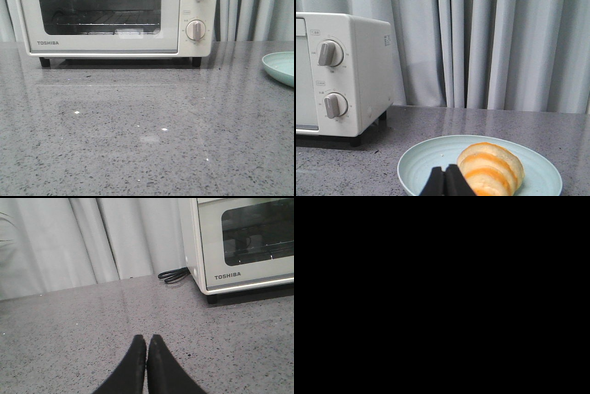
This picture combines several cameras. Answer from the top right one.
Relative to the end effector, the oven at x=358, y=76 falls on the left.
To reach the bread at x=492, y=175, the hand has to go right.
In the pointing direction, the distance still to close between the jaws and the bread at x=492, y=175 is 13.1 centimeters.
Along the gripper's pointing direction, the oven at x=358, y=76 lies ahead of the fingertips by 27.5 centimeters.
